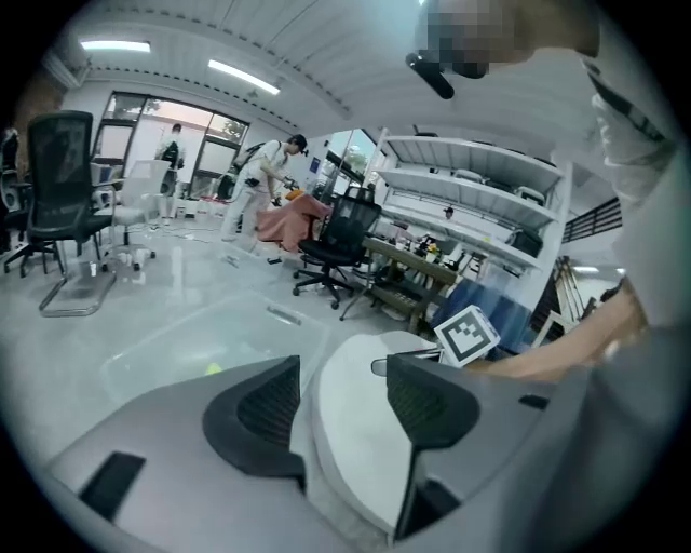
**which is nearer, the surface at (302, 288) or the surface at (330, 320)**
surface at (330, 320)

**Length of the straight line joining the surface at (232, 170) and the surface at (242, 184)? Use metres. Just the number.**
0.33

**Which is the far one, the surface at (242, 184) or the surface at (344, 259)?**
surface at (242, 184)

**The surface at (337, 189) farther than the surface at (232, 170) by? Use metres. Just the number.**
4.35

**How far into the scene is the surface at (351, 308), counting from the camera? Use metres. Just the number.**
1.52

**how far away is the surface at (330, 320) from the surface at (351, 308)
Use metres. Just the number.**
0.34

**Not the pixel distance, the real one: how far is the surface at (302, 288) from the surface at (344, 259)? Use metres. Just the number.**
0.57

